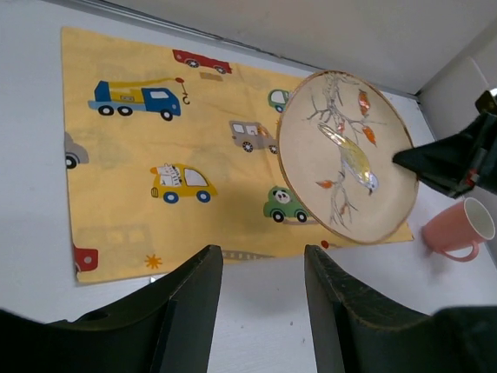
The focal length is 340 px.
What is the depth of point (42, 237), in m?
0.34
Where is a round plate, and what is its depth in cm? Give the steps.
Pixel: (342, 132)
Edge pixels: (297, 88), (400, 225)
Apparent size = sqrt((400 - 297)^2 + (225 - 88)^2) = 171 px
Real size ≈ 19.4 cm
Distance from the camera = focal length * real size / apparent size = 340 * 19.4 / 171 = 38.6 cm
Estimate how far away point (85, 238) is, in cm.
36.0
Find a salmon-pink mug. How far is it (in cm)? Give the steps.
Pixel: (464, 225)
Edge pixels: (439, 252), (484, 207)
Apparent size = sqrt((484 - 439)^2 + (252 - 207)^2) = 64 px
Real size ≈ 11.6 cm
Distance from the camera = focal length * real size / apparent size = 340 * 11.6 / 64 = 61.6 cm
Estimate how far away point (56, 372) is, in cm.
4.4
